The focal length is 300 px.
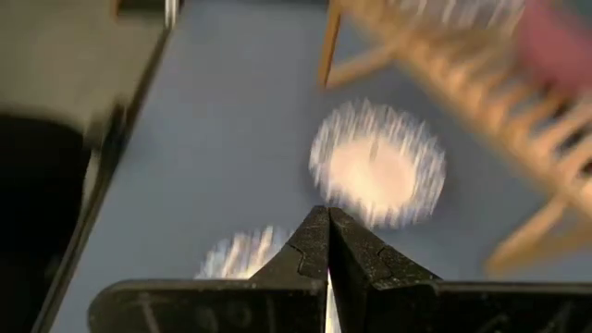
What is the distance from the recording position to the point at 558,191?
271 mm

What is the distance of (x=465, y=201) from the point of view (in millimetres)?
430

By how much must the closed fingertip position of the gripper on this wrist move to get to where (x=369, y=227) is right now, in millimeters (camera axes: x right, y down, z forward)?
(78, 61, 278)

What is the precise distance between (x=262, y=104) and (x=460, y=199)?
340mm

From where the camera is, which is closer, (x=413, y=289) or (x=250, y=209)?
(x=413, y=289)

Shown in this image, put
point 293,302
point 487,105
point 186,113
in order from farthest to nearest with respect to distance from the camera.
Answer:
point 186,113 > point 487,105 > point 293,302

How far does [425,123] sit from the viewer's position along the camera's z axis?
1.685ft

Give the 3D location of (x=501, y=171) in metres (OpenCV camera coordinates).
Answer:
(0.317, 0.009, 0.467)

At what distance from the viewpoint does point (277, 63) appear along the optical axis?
574 millimetres

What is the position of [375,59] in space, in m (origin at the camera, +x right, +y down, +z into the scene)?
(0.151, -0.216, 0.607)

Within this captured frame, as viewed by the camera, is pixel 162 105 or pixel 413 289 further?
pixel 162 105

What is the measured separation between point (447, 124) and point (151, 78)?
1.702ft

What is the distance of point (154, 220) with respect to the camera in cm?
36.5

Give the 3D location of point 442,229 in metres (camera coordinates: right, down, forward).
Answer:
(0.191, 0.087, 0.401)

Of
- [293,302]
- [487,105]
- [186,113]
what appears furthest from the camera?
[186,113]

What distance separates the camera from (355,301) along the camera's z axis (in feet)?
0.22

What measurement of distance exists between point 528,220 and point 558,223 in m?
0.04

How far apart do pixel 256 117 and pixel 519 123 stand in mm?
345

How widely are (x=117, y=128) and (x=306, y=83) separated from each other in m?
0.31

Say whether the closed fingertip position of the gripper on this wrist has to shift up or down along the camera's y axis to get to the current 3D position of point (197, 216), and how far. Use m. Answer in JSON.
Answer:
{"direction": "down", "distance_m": 0.046}

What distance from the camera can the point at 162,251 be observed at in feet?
1.14

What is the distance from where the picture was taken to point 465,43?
0.38m

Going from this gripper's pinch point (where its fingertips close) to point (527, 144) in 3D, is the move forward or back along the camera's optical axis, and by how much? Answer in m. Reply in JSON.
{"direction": "forward", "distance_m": 0.181}

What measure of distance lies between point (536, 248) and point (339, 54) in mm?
467

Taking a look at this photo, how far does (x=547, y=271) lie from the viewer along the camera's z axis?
0.38m

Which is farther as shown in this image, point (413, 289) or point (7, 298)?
point (7, 298)

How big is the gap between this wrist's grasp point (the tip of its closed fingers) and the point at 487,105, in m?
0.29
